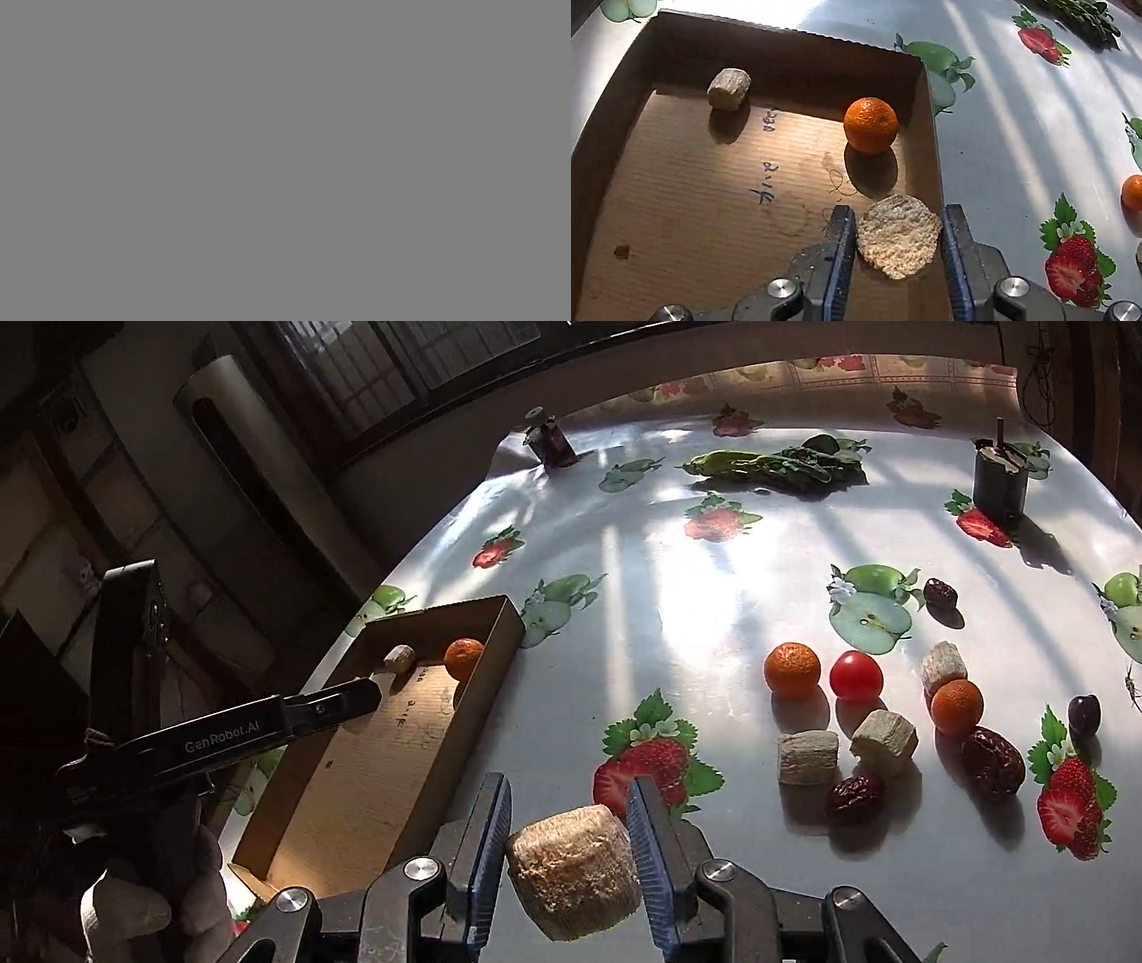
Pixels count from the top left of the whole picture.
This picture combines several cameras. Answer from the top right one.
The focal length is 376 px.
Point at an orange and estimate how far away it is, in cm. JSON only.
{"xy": [871, 125], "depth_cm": 22.7}
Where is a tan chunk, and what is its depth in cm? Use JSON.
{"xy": [898, 243], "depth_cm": 11.3}
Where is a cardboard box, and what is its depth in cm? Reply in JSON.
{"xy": [595, 134], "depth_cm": 16.8}
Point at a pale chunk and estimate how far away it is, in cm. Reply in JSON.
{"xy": [729, 89], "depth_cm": 21.7}
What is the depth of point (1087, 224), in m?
0.267
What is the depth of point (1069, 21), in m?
0.452
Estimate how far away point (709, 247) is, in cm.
17.9
